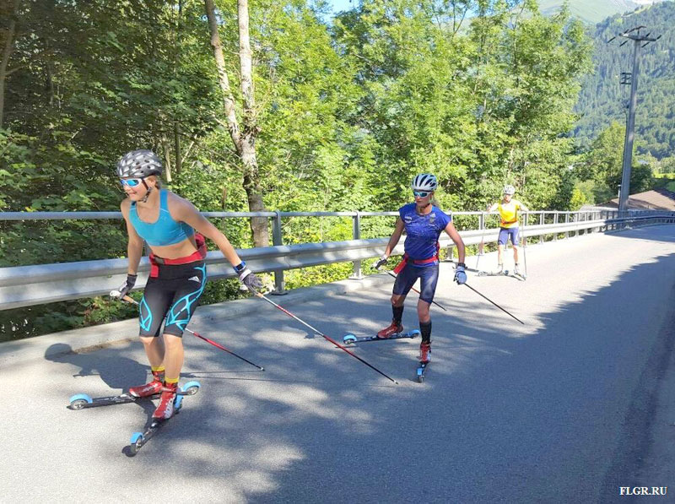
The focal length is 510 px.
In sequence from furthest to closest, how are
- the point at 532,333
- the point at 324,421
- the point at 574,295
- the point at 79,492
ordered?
the point at 574,295 > the point at 532,333 > the point at 324,421 > the point at 79,492

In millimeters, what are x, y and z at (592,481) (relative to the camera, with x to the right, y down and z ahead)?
(1455, 1309, 2895)

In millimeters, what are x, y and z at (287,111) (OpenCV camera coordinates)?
(-1706, -4759, 17250)

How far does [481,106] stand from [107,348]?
29536 mm

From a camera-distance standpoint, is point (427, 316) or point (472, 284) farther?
point (472, 284)

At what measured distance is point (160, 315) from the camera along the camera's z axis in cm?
368

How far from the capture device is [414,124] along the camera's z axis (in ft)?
83.8

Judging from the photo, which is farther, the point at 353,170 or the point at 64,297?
the point at 353,170

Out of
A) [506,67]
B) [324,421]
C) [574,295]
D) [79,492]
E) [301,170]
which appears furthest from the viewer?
[506,67]

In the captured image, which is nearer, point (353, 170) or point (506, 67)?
point (353, 170)

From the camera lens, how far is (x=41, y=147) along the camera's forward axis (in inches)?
340

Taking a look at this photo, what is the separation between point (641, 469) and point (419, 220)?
9.83ft

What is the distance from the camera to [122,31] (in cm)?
1027

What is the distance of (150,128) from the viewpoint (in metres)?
11.1

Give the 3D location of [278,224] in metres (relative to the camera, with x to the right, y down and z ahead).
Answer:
(-0.87, -0.41, 7.56)

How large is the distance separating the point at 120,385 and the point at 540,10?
35.4 m

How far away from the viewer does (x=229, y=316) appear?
6.51 metres

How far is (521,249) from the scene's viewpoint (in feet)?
56.3

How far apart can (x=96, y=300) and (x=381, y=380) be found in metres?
5.48

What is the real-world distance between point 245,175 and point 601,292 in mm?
8366

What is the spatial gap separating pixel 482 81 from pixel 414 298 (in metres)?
24.7

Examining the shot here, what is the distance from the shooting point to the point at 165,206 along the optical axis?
3.54m

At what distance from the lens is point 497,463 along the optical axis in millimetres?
3080
